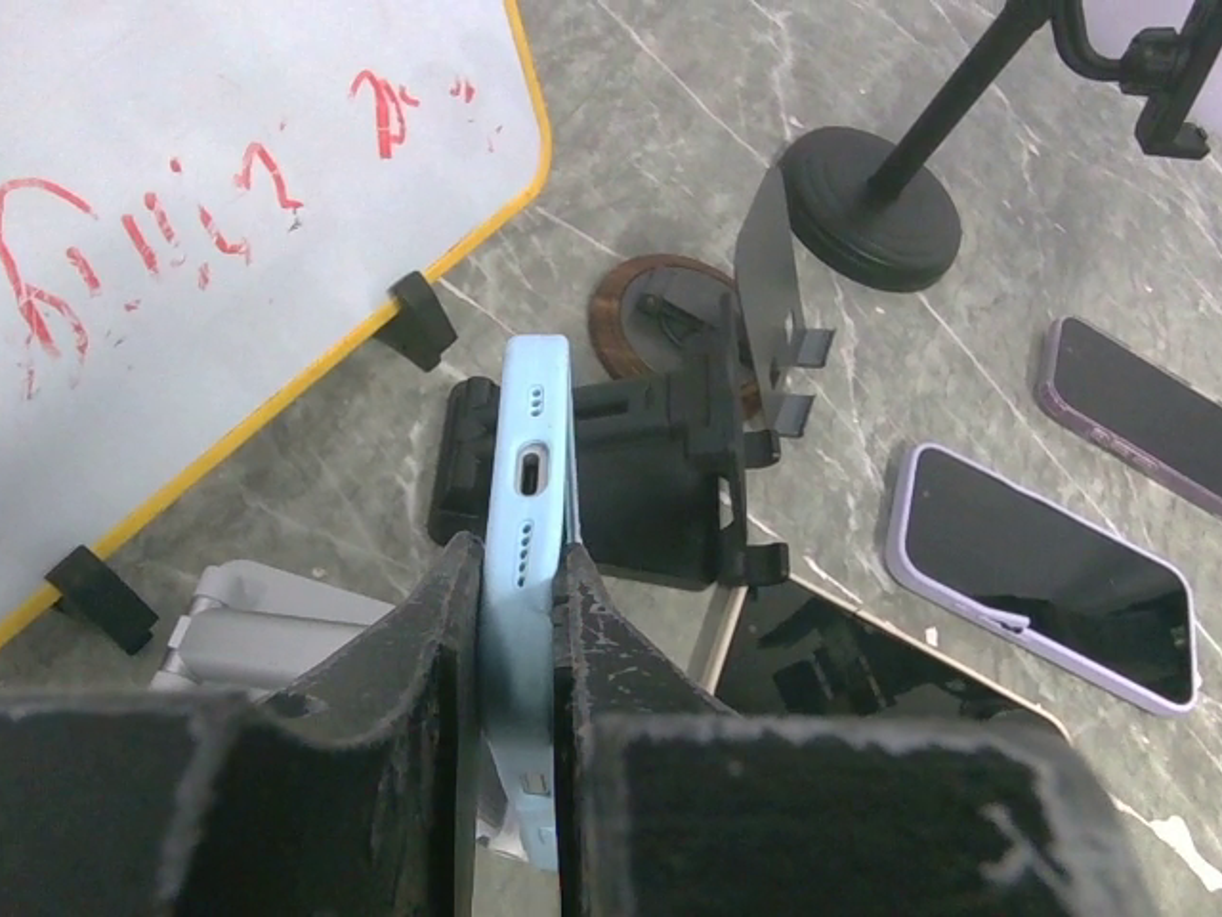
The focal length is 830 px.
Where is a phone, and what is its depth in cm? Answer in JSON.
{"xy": [1106, 392], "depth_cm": 43.8}
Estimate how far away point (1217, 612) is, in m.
0.400
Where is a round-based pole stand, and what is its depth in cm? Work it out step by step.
Position in the image: (886, 239)
Opposite edges: (785, 151), (947, 268)
Size in pixels = √((947 − 785)² + (268 − 151)²) = 200 px
True size ≈ 11.0 cm
Depth = focal length × true size ÷ size in pixels = 830 × 11.0 ÷ 200 = 45.6 cm
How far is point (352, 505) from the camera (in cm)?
30.1
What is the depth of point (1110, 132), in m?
0.607
